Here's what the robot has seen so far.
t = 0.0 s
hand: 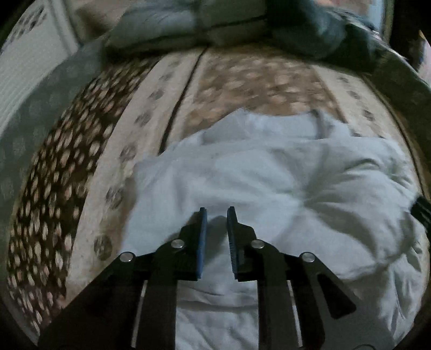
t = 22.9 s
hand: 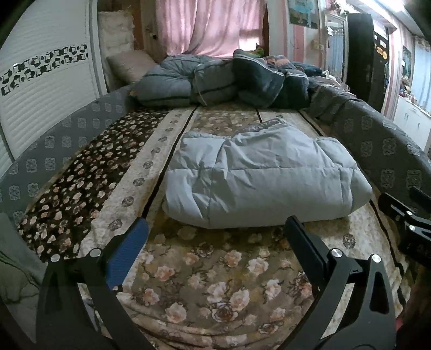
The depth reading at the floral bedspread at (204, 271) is 0.299 m.
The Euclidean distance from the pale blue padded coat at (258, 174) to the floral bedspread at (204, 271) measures 0.233 m.
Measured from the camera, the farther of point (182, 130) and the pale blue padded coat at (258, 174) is point (182, 130).
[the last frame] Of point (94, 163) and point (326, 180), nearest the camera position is point (326, 180).
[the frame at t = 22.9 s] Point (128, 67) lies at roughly 1.292 m from the camera.
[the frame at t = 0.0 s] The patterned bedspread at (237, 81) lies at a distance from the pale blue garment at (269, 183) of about 0.355 m.
